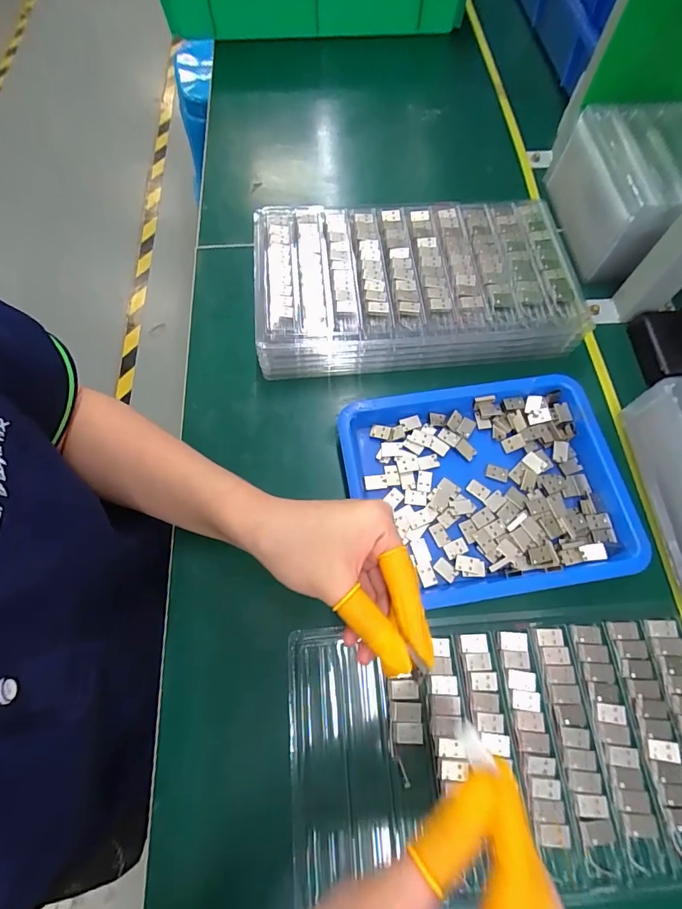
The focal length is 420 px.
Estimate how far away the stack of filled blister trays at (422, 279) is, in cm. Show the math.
Endpoints: (254, 294), (577, 279)
True span ≈ 31.4 cm
Span in pixels = √((577 − 254)² + (294 − 279)²) = 323 px
Distance = focal length × true span / span in pixels = 420 × 31.4 / 323 = 40.8 cm
